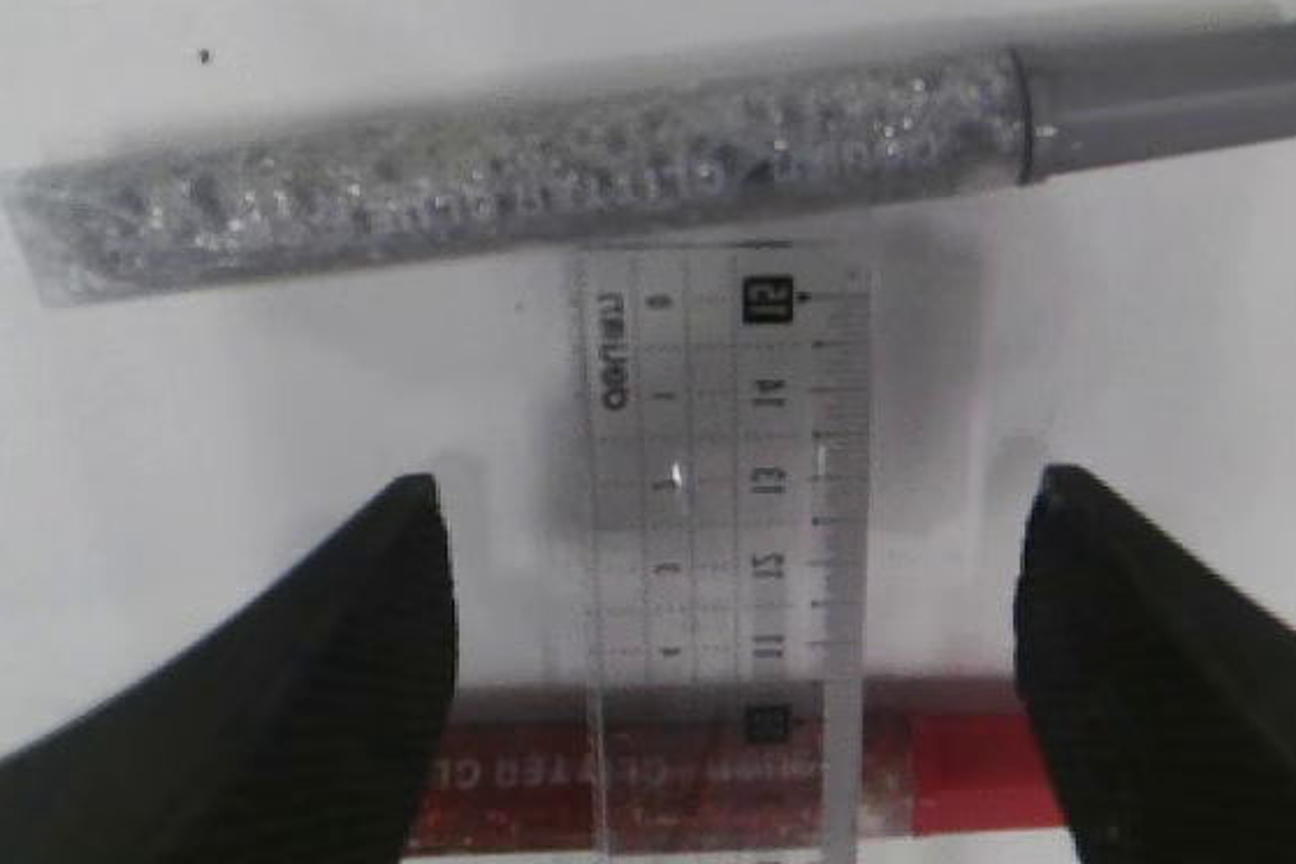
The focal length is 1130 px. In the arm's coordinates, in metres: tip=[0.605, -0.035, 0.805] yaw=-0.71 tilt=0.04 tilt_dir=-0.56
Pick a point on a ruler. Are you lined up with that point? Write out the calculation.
Ruler: pixel (726, 450)
Spot straight below the gripper: (732, 504)
Offset right in the image ≈ -0.001 m
Offset up in the image ≈ 0.007 m
Image right, in the arm's axes = (cos(yaw), sin(yaw)) = (cos(-0.71), sin(-0.71)) = (0.758, -0.652)
Image up, in the arm's axes = (-sin(yaw), cos(yaw)) = (0.652, 0.758)
Move = offset right · image right + offset up · image up = -0.001 · (0.758, -0.652) + 0.007 · (0.652, 0.758) = (0.004, 0.006) m
Target = tip + move = (0.605, -0.035) + (0.004, 0.006) = (0.609, -0.029) m
Length of the move = √(0.004² + 0.006²) = 0.007 m
Lined up (within 0.02 m)? 0.007 < 0.02, so yes
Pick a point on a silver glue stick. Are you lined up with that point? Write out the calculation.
Silver glue stick: pixel (578, 170)
Spot straight below the gripper: (732, 504)
Offset right in the image ≈ -0.014 m
Offset up in the image ≈ 0.037 m
Image right, in the arm's axes = (cos(yaw), sin(yaw)) = (cos(-0.71), sin(-0.71)) = (0.758, -0.652)
Image up, in the arm's axes = (-sin(yaw), cos(yaw)) = (0.652, 0.758)
Move = offset right · image right + offset up · image up = -0.014 · (0.758, -0.652) + 0.037 · (0.652, 0.758) = (0.014, 0.037) m
Target = tip + move = (0.605, -0.035) + (0.014, 0.037) = (0.619, 0.002) m
Length of the move = √(0.014² + 0.037²) = 0.040 m
Lined up (within 0.02 m)? 0.040 ≥ 0.02, so no
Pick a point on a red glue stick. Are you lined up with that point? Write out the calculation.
Red glue stick: pixel (694, 781)
Spot straight below the gripper: (732, 504)
Offset right in the image ≈ -0.005 m
Offset up in the image ≈ -0.036 m
Image right, in the arm's axes = (cos(yaw), sin(yaw)) = (cos(-0.71), sin(-0.71)) = (0.758, -0.652)
Image up, in the arm's axes = (-sin(yaw), cos(yaw)) = (0.652, 0.758)
Move = offset right · image right + offset up · image up = -0.005 · (0.758, -0.652) + (-0.036) · (0.652, 0.758) = (-0.027, -0.024) m
Target = tip + move = (0.605, -0.035) + (-0.027, -0.024) = (0.578, -0.059) m
Length of the move = √((-0.027)² + (-0.024)²) = 0.036 m
Lined up (within 0.02 m)? 0.036 ≥ 0.02, so no
